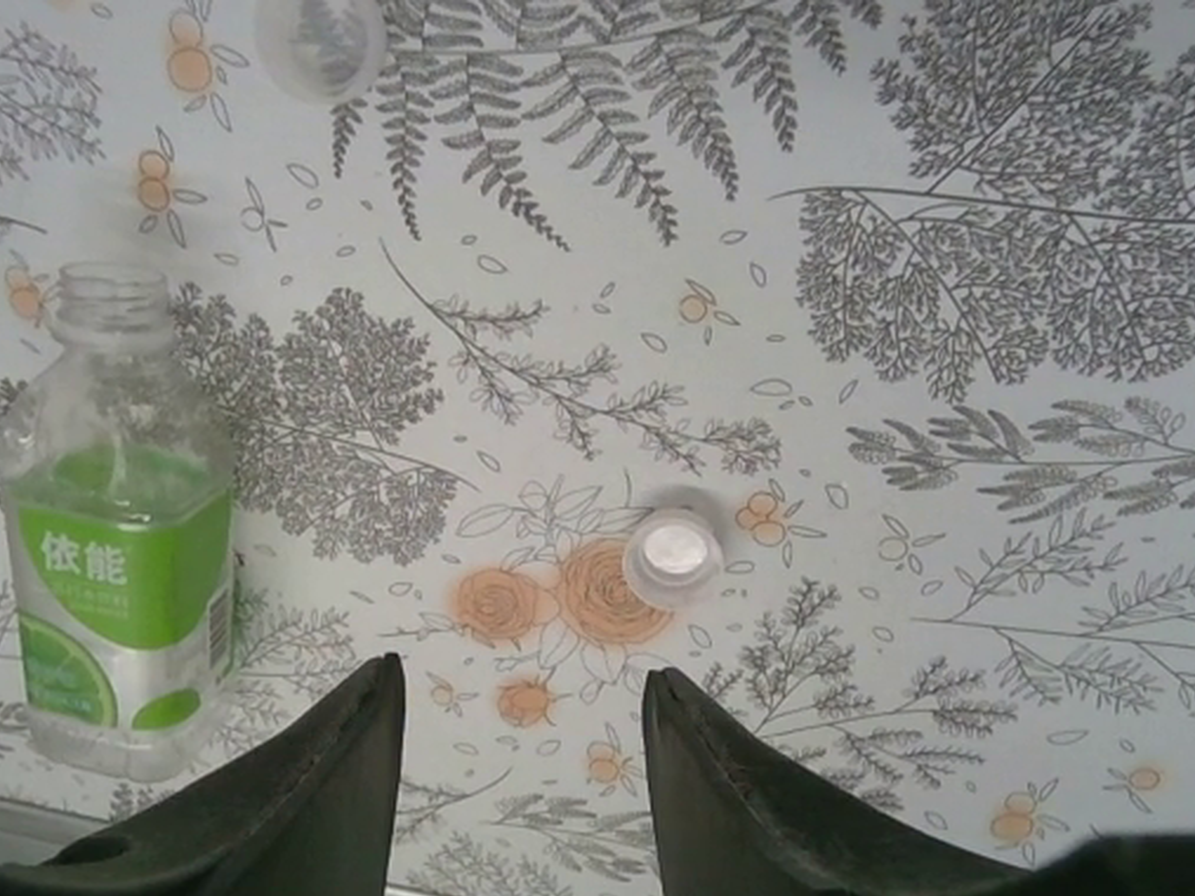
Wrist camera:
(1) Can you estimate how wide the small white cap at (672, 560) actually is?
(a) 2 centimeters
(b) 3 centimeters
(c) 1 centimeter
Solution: b
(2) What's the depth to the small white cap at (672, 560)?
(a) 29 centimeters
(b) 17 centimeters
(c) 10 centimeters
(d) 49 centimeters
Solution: a
